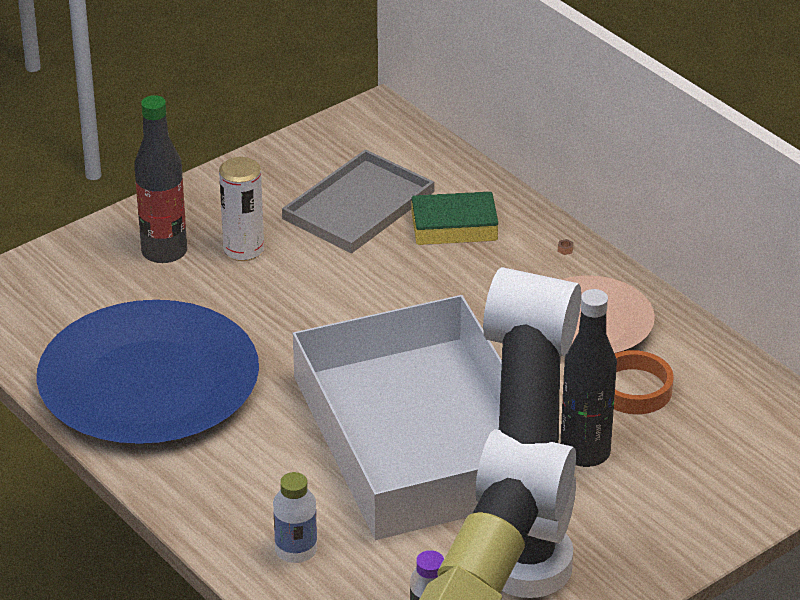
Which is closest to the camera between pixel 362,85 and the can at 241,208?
the can at 241,208
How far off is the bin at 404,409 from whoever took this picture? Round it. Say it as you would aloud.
three hundred five centimetres
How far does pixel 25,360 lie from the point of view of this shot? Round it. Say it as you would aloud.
three hundred thirteen centimetres
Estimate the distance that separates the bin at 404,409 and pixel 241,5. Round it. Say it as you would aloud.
two hundred eleven centimetres
